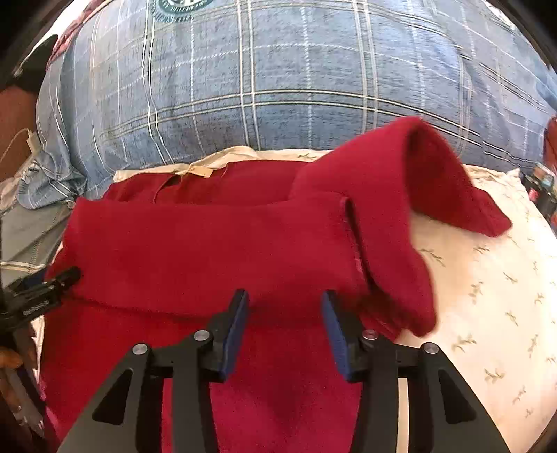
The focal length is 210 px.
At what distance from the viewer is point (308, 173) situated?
0.165 m

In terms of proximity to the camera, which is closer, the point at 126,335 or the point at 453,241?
the point at 126,335

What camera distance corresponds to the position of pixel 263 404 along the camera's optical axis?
91mm

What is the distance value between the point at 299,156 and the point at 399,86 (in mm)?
168

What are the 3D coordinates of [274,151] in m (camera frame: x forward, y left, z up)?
(0.268, 0.011, 0.115)

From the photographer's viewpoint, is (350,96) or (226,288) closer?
(226,288)

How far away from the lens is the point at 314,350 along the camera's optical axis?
10.9 cm

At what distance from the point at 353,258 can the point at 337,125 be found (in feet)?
0.638

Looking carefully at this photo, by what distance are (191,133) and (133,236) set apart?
6.71 inches

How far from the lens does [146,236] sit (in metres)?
0.158

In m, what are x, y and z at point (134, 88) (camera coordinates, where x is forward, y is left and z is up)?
(0.206, 0.225, 0.228)

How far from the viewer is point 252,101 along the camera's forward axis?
0.225 metres

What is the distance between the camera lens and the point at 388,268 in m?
0.104

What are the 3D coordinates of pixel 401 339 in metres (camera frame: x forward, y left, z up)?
(0.107, -0.073, -0.062)

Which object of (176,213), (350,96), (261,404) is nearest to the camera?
(261,404)

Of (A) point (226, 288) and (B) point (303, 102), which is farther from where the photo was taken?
(B) point (303, 102)

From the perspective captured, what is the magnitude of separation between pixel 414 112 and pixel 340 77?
0.346 feet

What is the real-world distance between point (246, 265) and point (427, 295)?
0.349ft

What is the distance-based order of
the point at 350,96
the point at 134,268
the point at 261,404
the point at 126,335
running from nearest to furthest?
the point at 261,404, the point at 126,335, the point at 134,268, the point at 350,96

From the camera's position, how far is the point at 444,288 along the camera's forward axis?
0.124 m

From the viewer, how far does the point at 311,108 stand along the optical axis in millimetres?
227

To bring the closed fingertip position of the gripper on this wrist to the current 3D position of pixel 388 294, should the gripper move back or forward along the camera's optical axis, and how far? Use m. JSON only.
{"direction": "back", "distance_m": 0.022}

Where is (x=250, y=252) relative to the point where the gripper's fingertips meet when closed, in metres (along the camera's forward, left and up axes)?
(0.010, 0.022, 0.027)

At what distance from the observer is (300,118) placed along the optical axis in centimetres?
23.7

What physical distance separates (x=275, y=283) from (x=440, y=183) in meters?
0.135

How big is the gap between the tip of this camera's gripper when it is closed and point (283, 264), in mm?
20

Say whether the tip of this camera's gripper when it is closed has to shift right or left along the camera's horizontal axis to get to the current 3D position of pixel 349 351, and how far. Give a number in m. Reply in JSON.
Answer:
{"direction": "right", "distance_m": 0.024}
